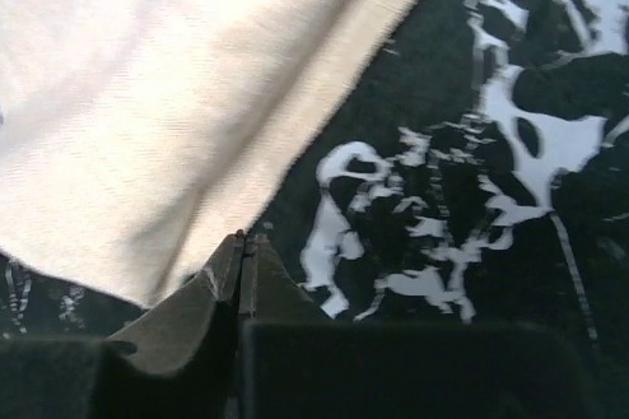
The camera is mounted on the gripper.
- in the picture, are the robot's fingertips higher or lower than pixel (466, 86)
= lower
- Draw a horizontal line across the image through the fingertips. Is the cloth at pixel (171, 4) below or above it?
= above
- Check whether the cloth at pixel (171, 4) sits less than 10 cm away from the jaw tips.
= yep
